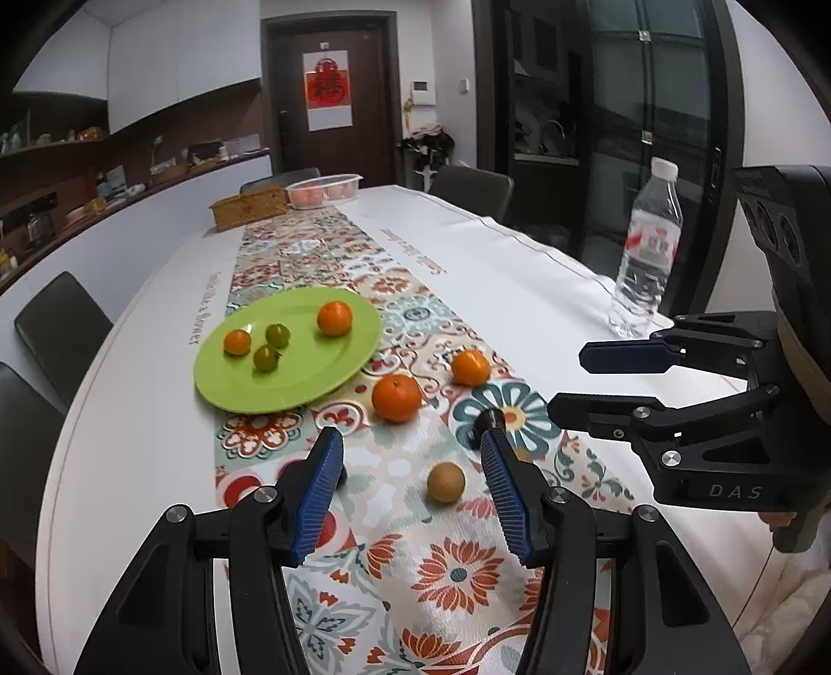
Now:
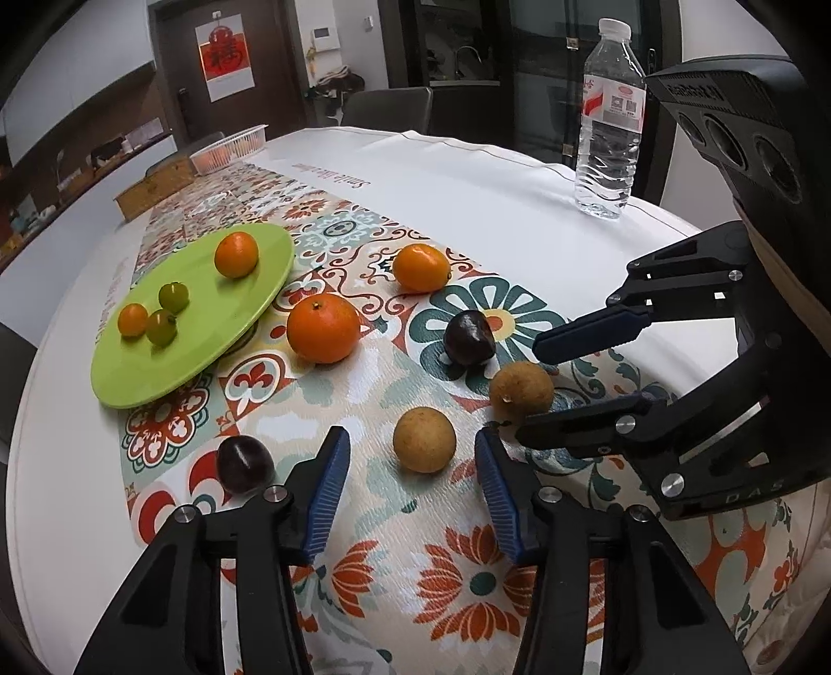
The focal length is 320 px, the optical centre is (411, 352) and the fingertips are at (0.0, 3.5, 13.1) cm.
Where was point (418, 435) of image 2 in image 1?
[443, 477]
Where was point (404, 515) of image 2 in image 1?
[422, 524]
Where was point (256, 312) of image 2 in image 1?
[349, 373]
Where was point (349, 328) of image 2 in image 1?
[414, 403]
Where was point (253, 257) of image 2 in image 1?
[348, 325]
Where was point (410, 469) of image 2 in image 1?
[433, 497]
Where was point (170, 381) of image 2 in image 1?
[272, 404]
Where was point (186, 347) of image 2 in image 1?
[285, 381]
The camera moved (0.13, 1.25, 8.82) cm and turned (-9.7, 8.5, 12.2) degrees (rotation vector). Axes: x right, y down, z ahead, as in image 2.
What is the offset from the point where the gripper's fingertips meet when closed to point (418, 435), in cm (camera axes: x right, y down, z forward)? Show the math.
In image 1: (443, 477)
Lens distortion: too large to triangulate
Depth by eye: about 11.9 cm
Right of the camera = (x - centre x) * depth / focal length = (418 - 411) * 11.9 / 320 = 0.3 cm
Down from the camera = (y - centre y) * depth / focal length = (435 - 352) * 11.9 / 320 = 3.1 cm
Offset = (right, down, depth) - fingertips = (0.3, 3.1, 11.9) - (0.0, 3.5, 13.1) = (0.3, -0.4, -1.2) cm
Would the fingertips close on that exact spot? yes
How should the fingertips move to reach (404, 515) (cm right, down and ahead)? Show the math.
In image 1: (422, 524)
Lens distortion: too large to triangulate
Depth by eye: about 11.9 cm
Right of the camera: about -0.3 cm
Down from the camera: about 6.7 cm
Offset = (right, down, depth) - fingertips = (-0.3, 6.7, 11.9) - (0.0, 3.5, 13.1) = (-0.3, 3.2, -1.2) cm
Would the fingertips close on that exact spot? no
